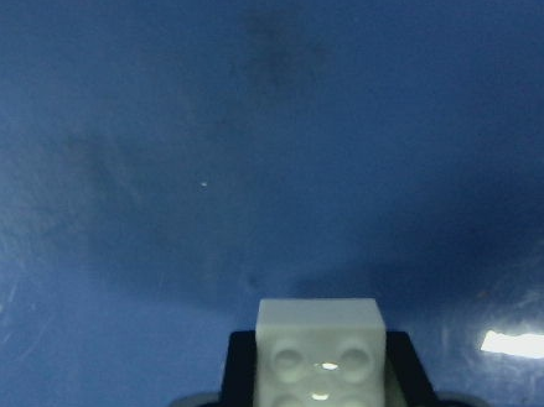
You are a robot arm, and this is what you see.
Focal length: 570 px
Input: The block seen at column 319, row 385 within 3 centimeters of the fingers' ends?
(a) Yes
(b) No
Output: (a) Yes
